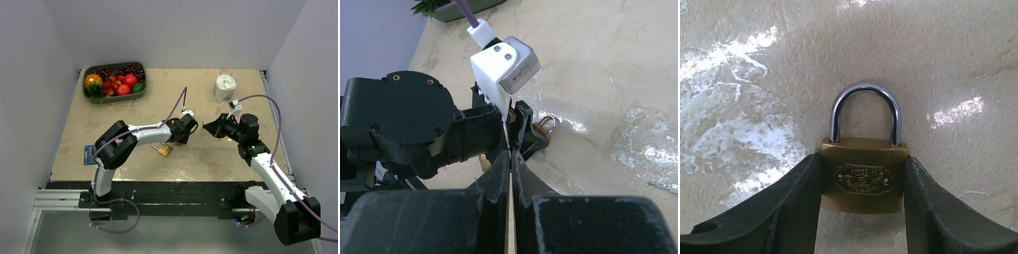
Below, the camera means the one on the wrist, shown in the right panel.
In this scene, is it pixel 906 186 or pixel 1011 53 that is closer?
pixel 906 186

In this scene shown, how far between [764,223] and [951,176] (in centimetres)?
9.9

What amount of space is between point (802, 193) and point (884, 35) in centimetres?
7.4

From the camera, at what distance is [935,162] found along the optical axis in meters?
0.150

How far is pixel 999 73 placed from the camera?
0.136 metres

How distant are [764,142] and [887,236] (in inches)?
2.93

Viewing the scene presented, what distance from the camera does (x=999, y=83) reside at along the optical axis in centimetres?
13.7

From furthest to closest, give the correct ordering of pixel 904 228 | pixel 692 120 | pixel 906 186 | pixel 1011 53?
1. pixel 692 120
2. pixel 1011 53
3. pixel 906 186
4. pixel 904 228

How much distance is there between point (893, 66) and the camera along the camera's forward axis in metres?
0.139

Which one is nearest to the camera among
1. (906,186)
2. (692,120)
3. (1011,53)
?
(906,186)

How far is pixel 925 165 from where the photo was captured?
0.151 meters

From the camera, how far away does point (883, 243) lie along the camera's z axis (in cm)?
16.4

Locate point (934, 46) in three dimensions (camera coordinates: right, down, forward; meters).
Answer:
(0.037, -0.034, 0.135)

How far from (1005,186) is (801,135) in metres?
0.098

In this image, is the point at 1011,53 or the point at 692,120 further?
the point at 692,120

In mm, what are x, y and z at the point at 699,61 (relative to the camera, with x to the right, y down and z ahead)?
(-64, -28, 146)

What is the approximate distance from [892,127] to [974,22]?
5.6cm

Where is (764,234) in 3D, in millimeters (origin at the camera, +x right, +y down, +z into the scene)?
(-17, 22, 70)

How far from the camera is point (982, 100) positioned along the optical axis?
0.140m

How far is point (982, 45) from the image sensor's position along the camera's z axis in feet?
0.437

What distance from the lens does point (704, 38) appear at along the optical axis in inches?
5.62

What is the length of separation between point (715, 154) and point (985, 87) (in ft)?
0.414

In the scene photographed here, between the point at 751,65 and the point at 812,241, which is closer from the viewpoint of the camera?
the point at 812,241
